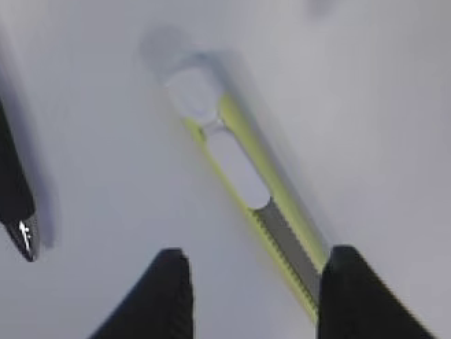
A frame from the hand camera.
estimated depth of the yellow utility knife at column 254, row 198: 19.6 cm.
